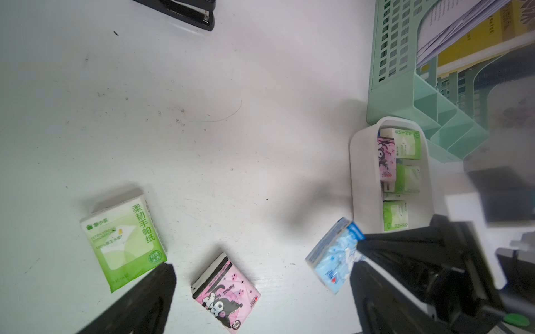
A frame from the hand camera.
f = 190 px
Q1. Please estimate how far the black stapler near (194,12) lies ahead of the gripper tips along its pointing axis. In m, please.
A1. 0.255

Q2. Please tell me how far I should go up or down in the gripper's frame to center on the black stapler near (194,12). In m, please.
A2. 0.147 up

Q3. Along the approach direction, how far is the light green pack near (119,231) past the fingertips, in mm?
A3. 77

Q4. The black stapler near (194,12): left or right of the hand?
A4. left

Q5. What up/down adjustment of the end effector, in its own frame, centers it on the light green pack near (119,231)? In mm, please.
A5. 53 down

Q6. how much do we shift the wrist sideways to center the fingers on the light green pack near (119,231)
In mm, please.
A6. 144 to the left

